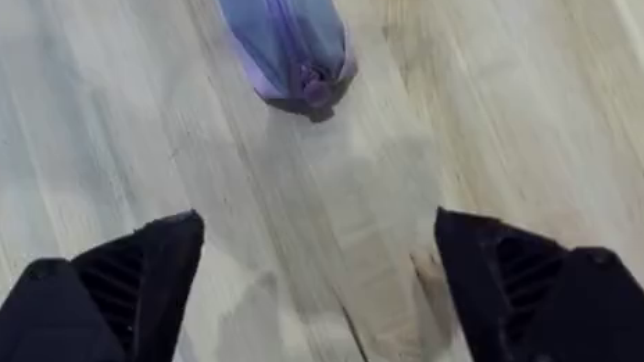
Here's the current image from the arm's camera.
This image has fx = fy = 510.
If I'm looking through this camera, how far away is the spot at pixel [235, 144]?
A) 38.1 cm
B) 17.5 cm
A) 38.1 cm
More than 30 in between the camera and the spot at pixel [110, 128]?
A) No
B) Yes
A) No
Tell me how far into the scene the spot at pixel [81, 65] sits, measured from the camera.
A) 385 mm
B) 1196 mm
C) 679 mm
A) 385 mm
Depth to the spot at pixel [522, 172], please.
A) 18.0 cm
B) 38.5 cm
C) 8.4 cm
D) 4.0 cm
B) 38.5 cm
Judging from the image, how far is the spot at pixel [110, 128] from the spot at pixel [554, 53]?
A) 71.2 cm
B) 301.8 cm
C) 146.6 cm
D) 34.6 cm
D) 34.6 cm
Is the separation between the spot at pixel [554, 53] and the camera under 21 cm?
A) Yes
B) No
B) No
